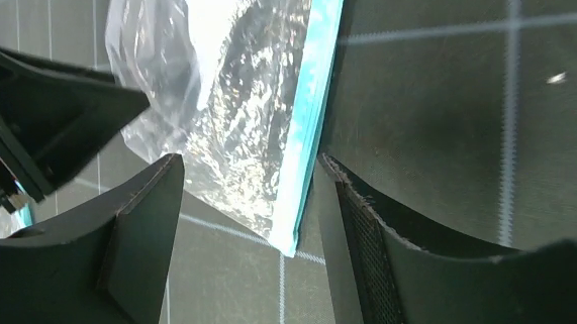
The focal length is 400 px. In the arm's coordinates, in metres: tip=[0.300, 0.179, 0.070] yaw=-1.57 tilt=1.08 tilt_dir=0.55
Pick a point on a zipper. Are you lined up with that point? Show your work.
Zipper: at (324, 67)
Going straight down, the gripper lands at: (331, 153)
Error right in the image ~ -0.003 m
Error up in the image ~ 0.041 m
Image right, in the arm's axes = (cos(yaw), sin(yaw)) = (cos(-1.57), sin(-1.57)) = (0.001, -1.000)
Image up, in the arm's axes = (-sin(yaw), cos(yaw)) = (1.000, 0.001)
Move = error right * image right + error up * image up = -0.003 * (0.001, -1.000) + 0.041 * (1.000, 0.001) = (0.041, 0.003) m
Target = tip + move = (0.300, 0.179) + (0.041, 0.003) = (0.341, 0.182) m
Length of the move = sqrt(0.041**2 + 0.003**2) = 0.041 m
Lined up (within 0.02 m)? 0.041 >= 0.02, so no
